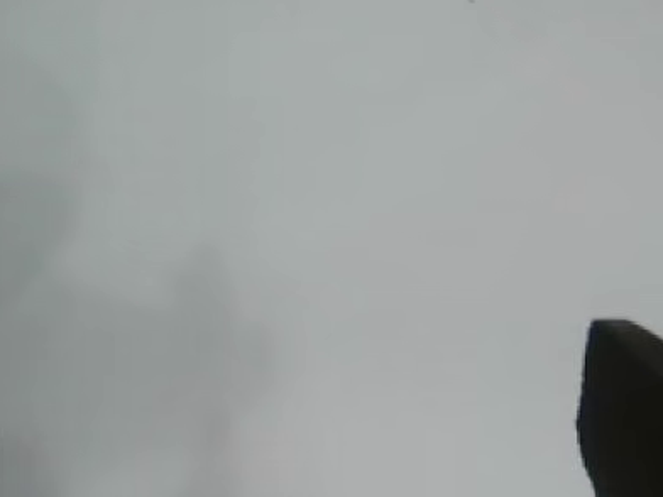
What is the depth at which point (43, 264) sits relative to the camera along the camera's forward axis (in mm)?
377

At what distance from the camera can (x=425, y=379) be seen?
344 millimetres

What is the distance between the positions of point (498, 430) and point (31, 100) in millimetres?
281

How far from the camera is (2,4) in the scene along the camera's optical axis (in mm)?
489

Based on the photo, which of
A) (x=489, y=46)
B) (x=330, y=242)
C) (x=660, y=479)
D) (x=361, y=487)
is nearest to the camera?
(x=660, y=479)

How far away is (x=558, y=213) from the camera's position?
15.38 inches

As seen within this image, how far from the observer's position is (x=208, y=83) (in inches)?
17.53

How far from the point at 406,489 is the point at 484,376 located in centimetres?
5.5

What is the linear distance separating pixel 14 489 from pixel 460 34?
0.310 meters

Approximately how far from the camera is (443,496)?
12.50 inches

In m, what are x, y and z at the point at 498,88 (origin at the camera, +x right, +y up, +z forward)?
(0.084, 0.081, 0.439)

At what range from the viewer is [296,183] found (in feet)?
1.323

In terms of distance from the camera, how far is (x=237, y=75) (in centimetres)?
44.8

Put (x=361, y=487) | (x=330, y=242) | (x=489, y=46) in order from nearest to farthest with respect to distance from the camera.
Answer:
(x=361, y=487)
(x=330, y=242)
(x=489, y=46)

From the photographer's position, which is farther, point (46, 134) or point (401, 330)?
point (46, 134)

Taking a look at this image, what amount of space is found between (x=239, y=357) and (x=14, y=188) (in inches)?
5.70

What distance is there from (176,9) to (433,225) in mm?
207

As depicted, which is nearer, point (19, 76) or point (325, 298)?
point (325, 298)

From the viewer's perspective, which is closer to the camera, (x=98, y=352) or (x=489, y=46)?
(x=98, y=352)

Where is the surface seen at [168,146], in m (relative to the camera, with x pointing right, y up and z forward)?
(-0.080, 0.050, 0.418)

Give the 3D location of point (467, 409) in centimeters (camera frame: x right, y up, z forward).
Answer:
(5.0, -6.0, 33.6)

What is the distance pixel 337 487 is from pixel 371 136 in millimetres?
173

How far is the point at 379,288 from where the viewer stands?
1.209 ft
